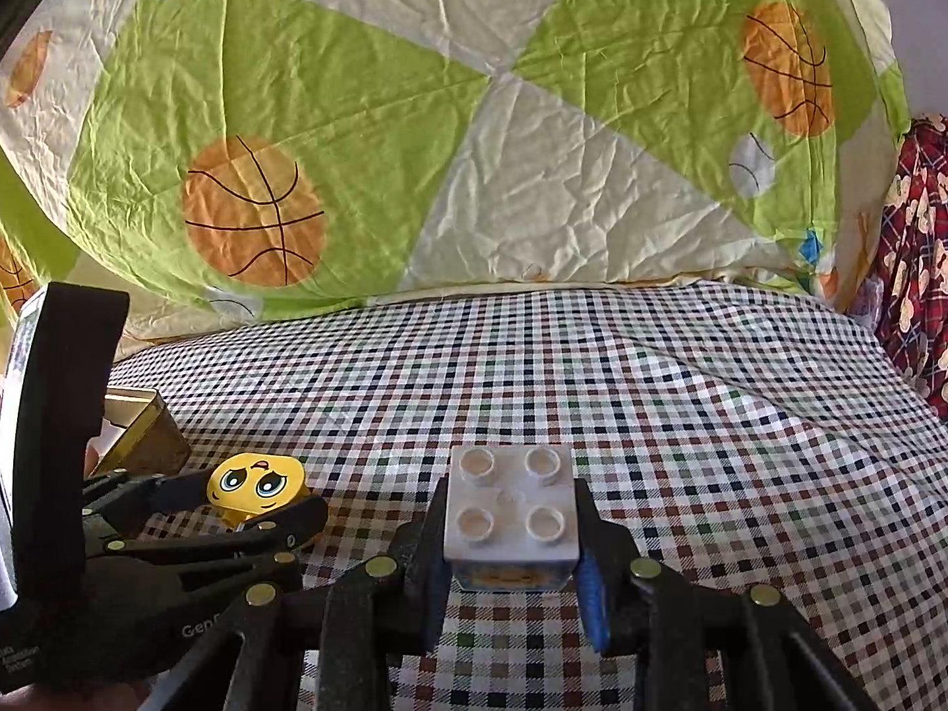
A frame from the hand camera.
| object width the white studded brick | 1.2 in. |
